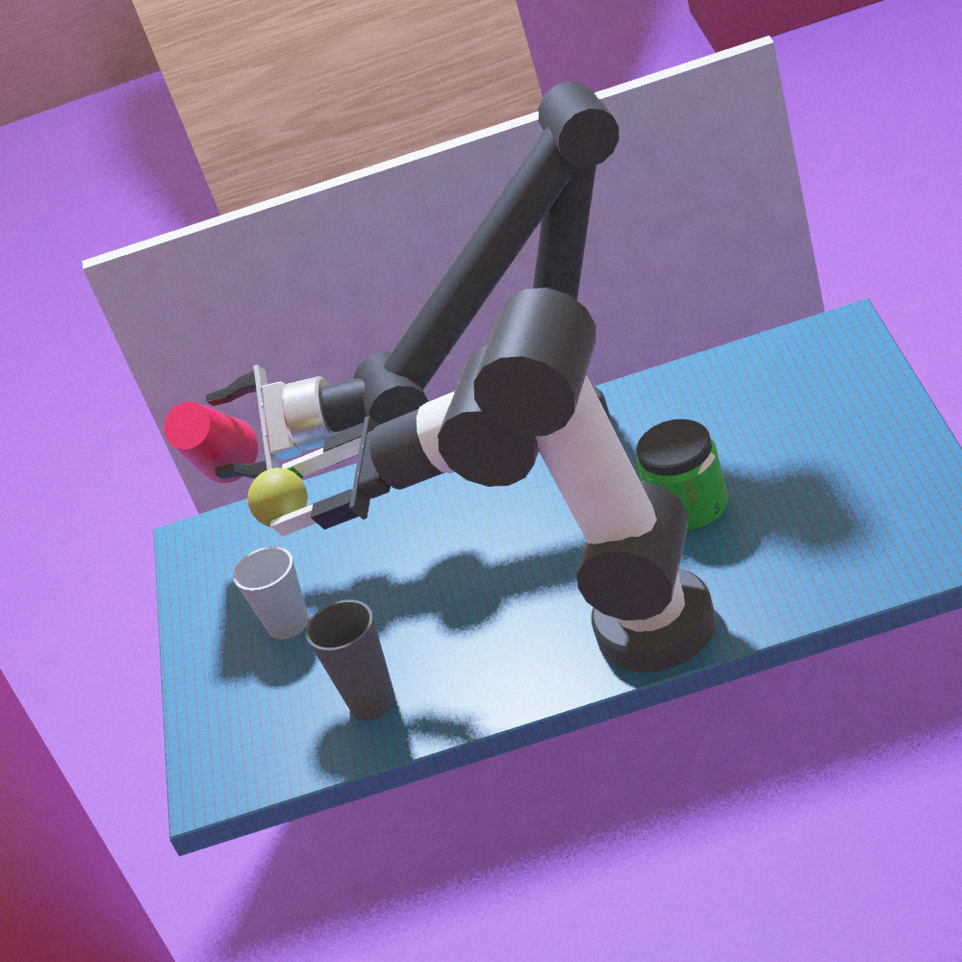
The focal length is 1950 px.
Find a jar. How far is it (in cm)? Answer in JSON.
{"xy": [685, 468], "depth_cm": 202.0}
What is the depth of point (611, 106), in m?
2.454
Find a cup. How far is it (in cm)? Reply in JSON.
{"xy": [210, 438], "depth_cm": 208.0}
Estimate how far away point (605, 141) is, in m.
2.023
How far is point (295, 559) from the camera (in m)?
2.216
